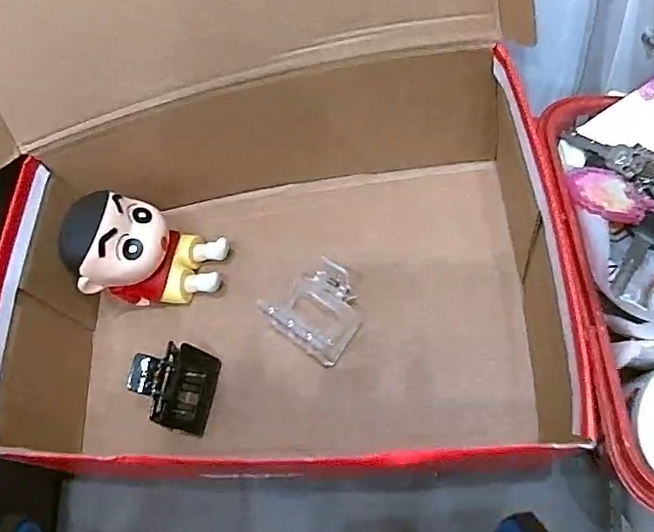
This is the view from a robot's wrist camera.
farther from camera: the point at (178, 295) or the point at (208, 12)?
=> the point at (178, 295)
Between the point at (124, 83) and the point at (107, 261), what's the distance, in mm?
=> roughly 112 millimeters
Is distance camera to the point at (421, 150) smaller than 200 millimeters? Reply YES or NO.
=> NO
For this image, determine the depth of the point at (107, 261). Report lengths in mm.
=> roughly 314 millimeters
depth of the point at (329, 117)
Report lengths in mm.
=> roughly 324 millimeters
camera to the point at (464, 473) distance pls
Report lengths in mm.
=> roughly 275 millimeters
